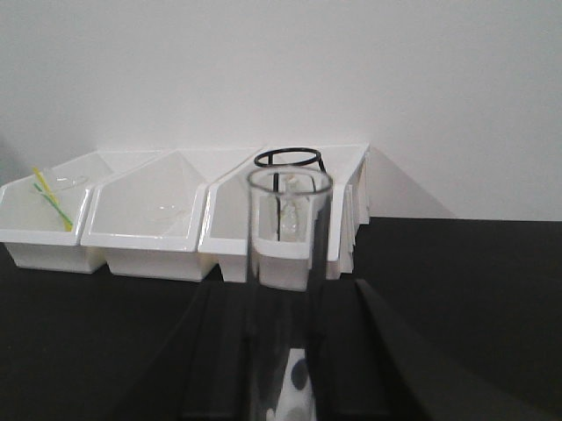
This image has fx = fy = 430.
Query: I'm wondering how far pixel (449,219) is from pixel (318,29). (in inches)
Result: 12.4
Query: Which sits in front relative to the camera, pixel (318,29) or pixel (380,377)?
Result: pixel (380,377)
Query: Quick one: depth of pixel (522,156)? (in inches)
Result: 21.7
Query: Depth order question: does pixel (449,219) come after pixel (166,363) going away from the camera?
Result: yes
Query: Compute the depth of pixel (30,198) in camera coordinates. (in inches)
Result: 24.4
